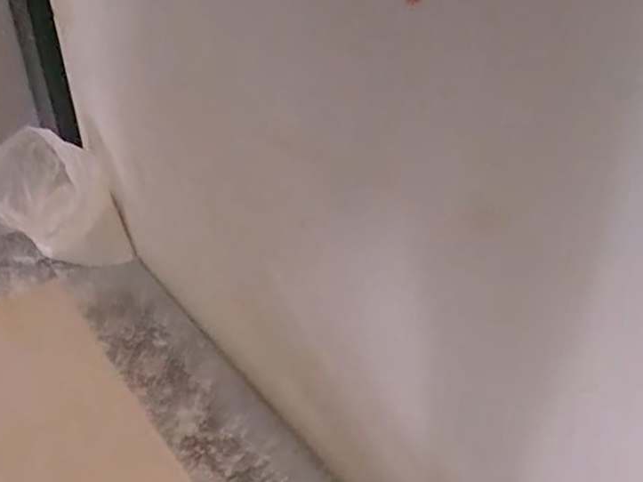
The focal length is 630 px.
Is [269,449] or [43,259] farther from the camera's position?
[43,259]

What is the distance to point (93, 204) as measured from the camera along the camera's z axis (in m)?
0.79

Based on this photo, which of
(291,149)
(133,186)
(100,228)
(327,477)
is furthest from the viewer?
(100,228)

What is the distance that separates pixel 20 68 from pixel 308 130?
4.348ft

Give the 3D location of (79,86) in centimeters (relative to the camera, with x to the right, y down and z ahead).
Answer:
(-29.4, -18.7, 76.3)

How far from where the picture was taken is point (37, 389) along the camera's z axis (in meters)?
0.56

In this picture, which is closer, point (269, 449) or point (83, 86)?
point (269, 449)

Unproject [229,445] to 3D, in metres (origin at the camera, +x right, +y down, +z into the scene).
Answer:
(-0.080, 0.177, 0.546)

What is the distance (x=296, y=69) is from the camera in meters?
0.32

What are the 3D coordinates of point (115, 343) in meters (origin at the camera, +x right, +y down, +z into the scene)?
(-0.217, 0.108, 0.662)

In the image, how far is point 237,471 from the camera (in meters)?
0.53

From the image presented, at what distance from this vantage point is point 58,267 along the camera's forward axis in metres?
0.79

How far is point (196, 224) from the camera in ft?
2.00

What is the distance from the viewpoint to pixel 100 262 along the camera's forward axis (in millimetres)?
796

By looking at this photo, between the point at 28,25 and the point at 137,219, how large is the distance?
897 mm

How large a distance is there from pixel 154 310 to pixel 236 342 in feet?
0.41

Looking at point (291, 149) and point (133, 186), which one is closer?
point (291, 149)

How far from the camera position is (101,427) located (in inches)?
20.50

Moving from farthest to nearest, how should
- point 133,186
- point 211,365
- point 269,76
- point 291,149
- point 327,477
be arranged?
point 133,186 → point 211,365 → point 327,477 → point 291,149 → point 269,76

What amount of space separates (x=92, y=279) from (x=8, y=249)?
13.1 cm

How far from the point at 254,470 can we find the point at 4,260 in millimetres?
478

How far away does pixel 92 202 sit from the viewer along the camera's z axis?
2.595 ft

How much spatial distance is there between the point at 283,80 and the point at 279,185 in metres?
0.10
